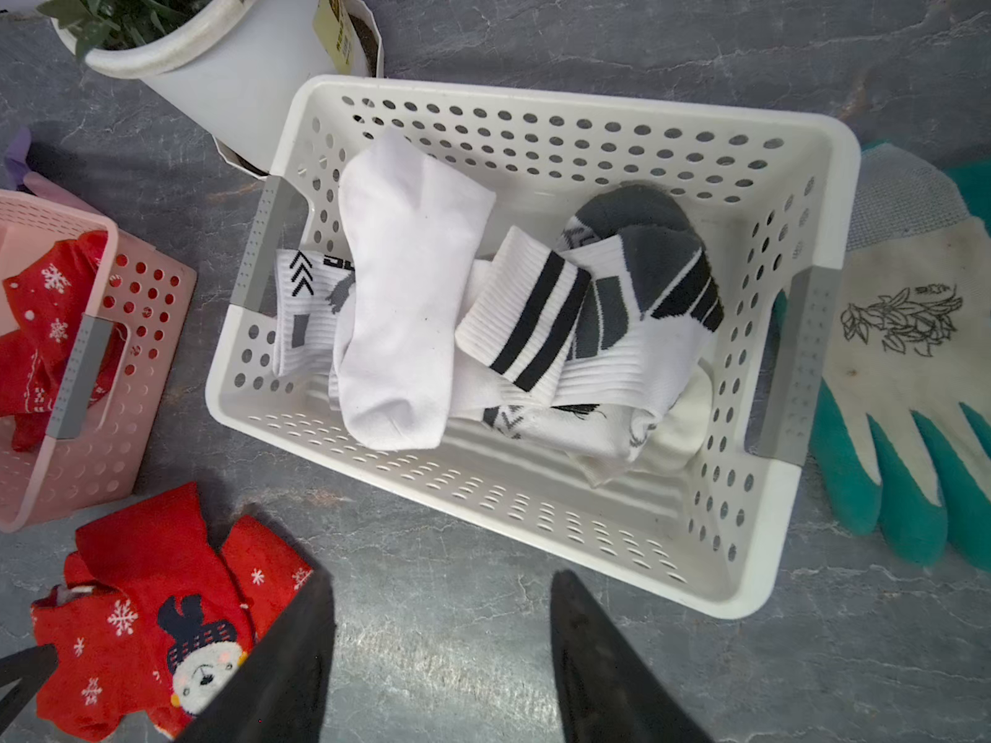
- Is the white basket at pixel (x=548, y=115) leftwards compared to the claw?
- no
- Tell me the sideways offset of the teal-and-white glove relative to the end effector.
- 24 cm right
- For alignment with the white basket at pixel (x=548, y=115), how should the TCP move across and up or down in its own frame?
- 6 cm right, 10 cm up
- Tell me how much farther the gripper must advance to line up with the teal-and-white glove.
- roughly 12 cm
